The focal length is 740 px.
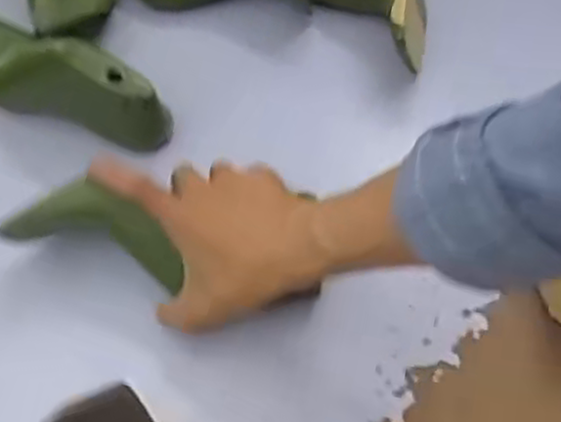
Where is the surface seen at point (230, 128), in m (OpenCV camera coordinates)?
(-0.046, -0.077, 0.687)

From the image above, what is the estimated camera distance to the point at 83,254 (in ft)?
2.057

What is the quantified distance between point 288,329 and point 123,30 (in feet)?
1.078

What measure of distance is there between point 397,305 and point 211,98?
0.894ft

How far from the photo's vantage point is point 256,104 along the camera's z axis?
2.214 ft

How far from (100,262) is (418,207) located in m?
0.360

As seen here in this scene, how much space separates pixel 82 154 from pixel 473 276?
1.246 ft

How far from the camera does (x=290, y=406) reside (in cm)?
49.0

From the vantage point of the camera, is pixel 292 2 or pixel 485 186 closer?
pixel 485 186

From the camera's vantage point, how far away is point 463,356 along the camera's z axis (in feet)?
1.630

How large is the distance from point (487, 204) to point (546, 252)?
34 mm

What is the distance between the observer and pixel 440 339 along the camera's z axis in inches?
19.82

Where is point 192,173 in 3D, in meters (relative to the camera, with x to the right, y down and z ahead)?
(-0.061, -0.027, 0.521)

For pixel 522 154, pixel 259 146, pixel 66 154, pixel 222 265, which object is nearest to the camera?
pixel 522 154

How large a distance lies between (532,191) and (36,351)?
0.475m

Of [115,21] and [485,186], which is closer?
[485,186]

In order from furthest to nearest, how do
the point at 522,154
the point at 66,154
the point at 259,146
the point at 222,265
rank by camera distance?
the point at 259,146
the point at 66,154
the point at 222,265
the point at 522,154

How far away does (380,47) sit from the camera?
0.658 meters

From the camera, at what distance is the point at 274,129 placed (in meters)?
0.687

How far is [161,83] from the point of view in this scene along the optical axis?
26.60 inches

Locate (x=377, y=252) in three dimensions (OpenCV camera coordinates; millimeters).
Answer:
(51, 20, 388)

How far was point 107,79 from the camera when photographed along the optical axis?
545 millimetres

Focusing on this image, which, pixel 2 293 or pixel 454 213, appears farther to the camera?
pixel 2 293
